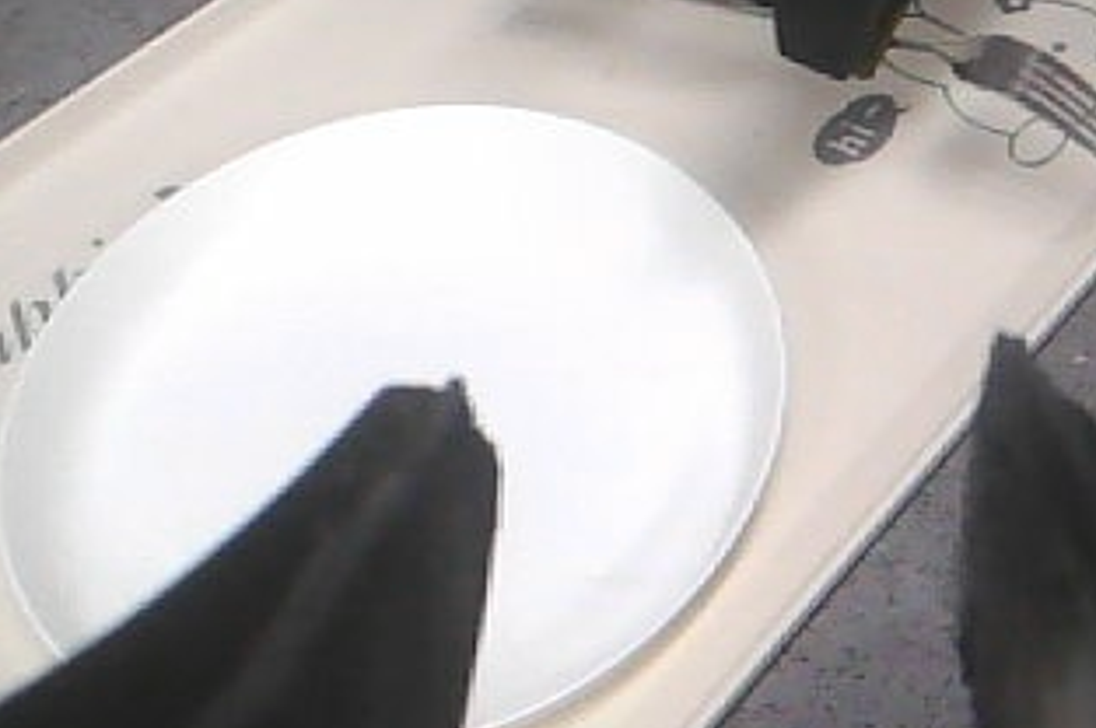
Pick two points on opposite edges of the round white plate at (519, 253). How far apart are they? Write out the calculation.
Physical size ≈ 17.9 cm
Edge pixels: (50, 328), (763, 479)
Apparent size = √((763 - 50)² + (479 - 328)²) = 729 px
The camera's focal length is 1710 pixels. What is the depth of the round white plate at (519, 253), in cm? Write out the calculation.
Distance = focal length · physical size / apparent size = 1710 · 17.9 / 729 = 42.0 cm
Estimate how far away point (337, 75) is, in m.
0.51
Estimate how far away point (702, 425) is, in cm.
40.7
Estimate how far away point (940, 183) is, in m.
0.47
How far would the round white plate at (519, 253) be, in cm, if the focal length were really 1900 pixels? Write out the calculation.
Distance = focal length · physical size / apparent size = 1900 · 17.9 / 729 = 46.7 cm
